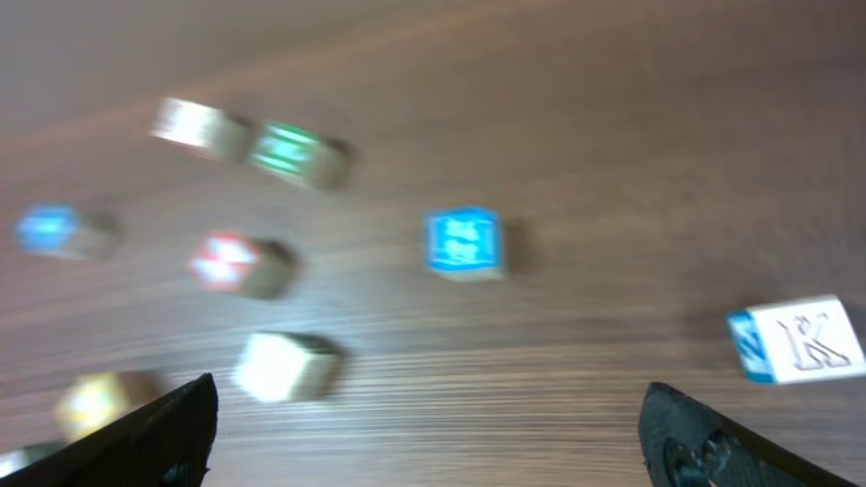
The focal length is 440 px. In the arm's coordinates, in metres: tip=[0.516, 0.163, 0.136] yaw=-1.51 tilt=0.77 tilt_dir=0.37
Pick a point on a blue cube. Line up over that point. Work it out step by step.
Blue cube: pixel (464, 244)
Spot straight below the gripper: (508, 386)
Offset right in the image ≈ -0.015 m
Offset up in the image ≈ 0.070 m
Image right, in the arm's axes = (cos(yaw), sin(yaw)) = (cos(-1.51), sin(-1.51)) = (0.061, -0.998)
Image up, in the arm's axes = (-sin(yaw), cos(yaw)) = (0.998, 0.061)
Move = offset right × image right + offset up × image up = -0.015 × (0.061, -0.998) + 0.070 × (0.998, 0.061) = (0.069, 0.019) m
New position = tip + move = (0.516, 0.163) + (0.069, 0.019) = (0.585, 0.182) m
Length of the move = √(0.069² + 0.019²) = 0.072 m
Lined up to begin with (within 0.02 m)? 0.072 ≥ 0.02, so no
